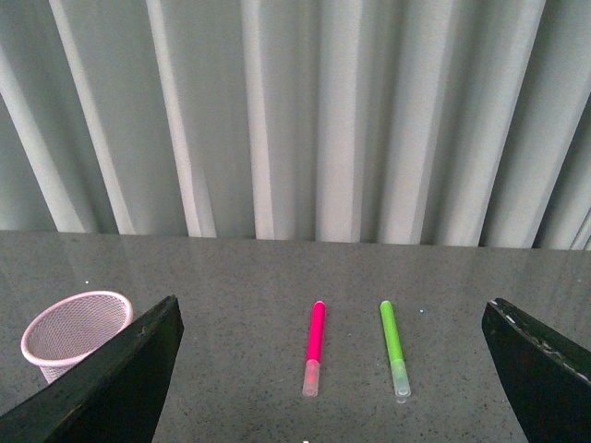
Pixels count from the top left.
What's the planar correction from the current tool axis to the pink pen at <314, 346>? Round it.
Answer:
1 cm to the right, 26 cm down
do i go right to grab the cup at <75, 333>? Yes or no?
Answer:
no
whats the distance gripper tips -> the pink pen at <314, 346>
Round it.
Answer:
approx. 34 cm
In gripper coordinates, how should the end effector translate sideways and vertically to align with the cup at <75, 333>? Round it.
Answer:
23 cm to the left, 20 cm down
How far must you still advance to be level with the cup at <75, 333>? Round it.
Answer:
approx. 18 cm
